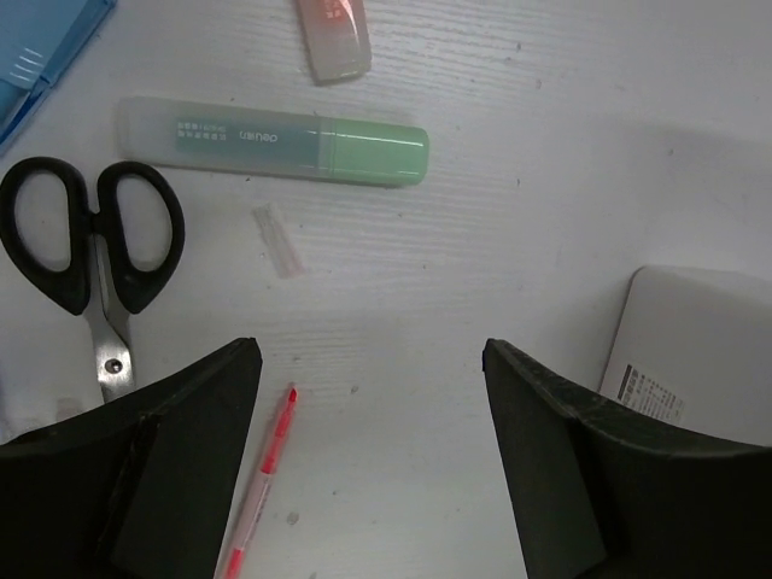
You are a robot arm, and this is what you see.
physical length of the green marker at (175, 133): 5 inches
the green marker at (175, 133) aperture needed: 1 inch
